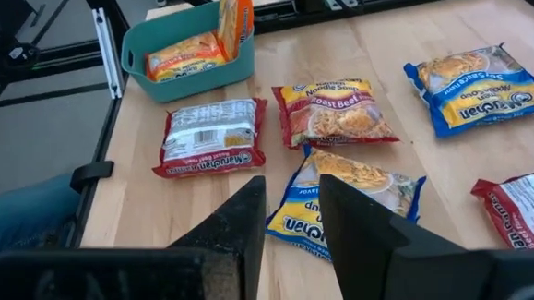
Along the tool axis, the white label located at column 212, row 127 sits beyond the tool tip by 26.5 centimeters.
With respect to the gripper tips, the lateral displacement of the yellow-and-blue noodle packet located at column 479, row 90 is 25.7 centimeters right.
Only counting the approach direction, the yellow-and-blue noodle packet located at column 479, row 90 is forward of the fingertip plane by 26.8 centimeters.
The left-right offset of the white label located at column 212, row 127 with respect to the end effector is 7.5 centimeters left.
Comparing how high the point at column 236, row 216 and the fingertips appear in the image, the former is lower.
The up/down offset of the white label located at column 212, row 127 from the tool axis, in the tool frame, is 7.0 centimeters down.
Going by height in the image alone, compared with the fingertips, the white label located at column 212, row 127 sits higher.
